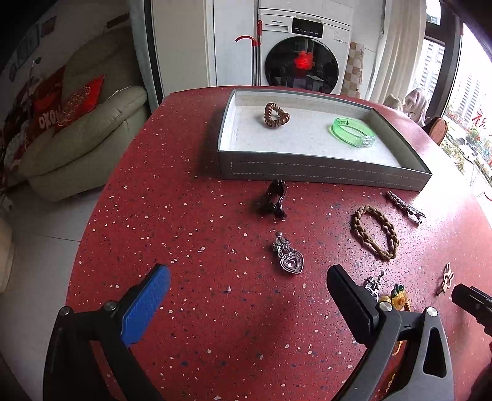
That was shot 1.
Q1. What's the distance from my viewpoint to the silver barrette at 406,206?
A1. approximately 17.0 centimetres

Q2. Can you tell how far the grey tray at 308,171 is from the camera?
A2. approximately 18.3 centimetres

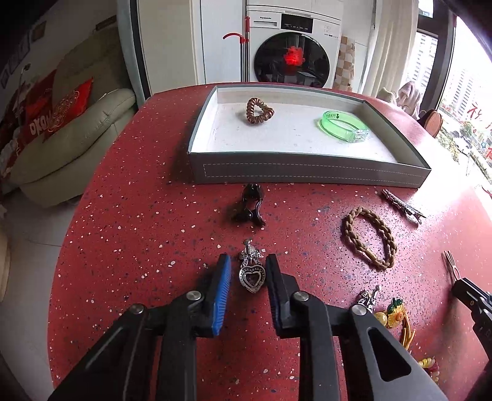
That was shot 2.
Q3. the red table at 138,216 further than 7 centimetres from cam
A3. yes

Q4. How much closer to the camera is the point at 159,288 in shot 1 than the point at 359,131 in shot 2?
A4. 12.3 centimetres

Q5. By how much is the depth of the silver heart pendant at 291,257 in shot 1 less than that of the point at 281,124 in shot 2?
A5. 10.1 centimetres

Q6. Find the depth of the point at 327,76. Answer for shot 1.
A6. approximately 94.4 centimetres

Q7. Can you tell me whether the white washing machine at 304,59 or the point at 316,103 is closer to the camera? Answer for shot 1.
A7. the point at 316,103

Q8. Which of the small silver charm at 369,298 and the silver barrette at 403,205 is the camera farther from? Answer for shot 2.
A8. the silver barrette

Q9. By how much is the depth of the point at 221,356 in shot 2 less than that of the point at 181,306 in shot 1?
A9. 3.0 centimetres

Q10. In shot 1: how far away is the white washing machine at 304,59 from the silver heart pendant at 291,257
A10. approximately 126.1 centimetres

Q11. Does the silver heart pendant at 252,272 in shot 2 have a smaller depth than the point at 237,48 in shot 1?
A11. yes

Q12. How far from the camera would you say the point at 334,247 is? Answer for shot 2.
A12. approximately 13.8 centimetres

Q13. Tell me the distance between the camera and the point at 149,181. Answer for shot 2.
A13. approximately 18.3 centimetres

